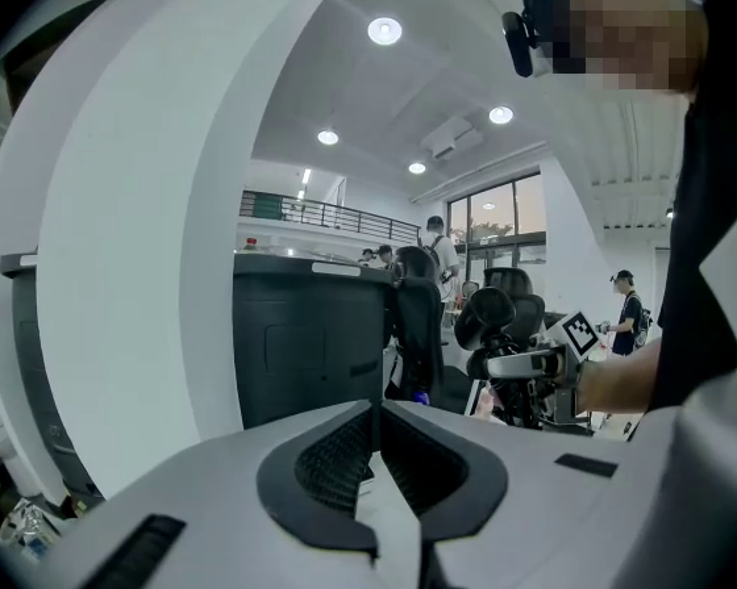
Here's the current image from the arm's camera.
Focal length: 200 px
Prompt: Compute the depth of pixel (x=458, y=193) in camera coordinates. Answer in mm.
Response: 5997 millimetres

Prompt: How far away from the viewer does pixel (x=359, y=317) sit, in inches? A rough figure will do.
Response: 24 inches

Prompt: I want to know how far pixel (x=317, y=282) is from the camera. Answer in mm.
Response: 501 millimetres

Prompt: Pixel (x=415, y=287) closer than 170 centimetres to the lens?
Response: Yes

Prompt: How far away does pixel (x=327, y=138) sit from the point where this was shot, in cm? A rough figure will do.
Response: 468 centimetres

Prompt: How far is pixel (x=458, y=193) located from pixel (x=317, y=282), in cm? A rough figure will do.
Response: 721 centimetres

